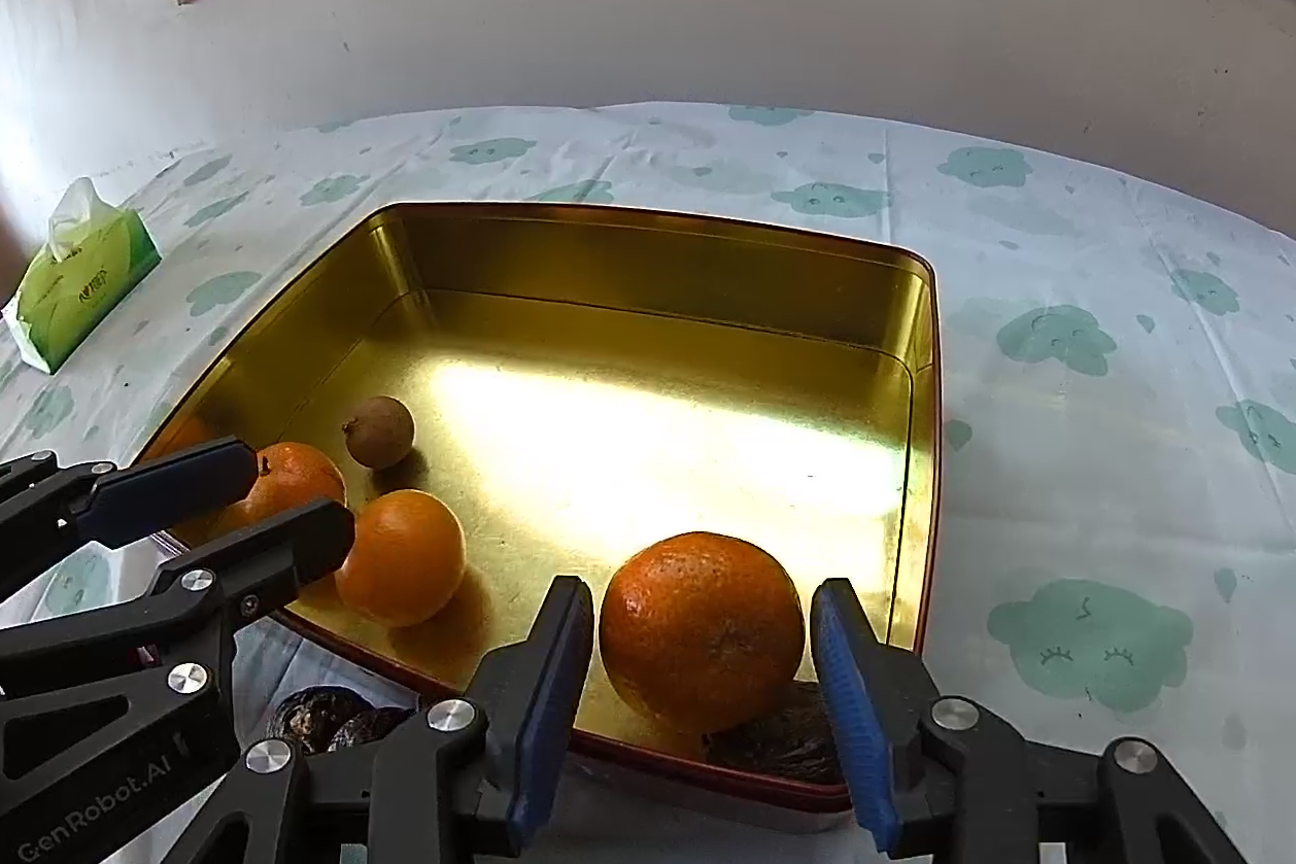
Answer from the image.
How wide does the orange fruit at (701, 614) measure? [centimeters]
It measures about 4.0 centimeters.
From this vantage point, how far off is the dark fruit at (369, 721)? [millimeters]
It's 119 millimeters away.
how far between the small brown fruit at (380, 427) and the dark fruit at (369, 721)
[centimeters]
Estimated: 10.6 centimeters.
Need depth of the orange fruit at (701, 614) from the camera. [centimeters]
Somewhere near 11.2 centimeters.
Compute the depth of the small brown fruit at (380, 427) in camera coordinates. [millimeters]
Its depth is about 195 millimeters.
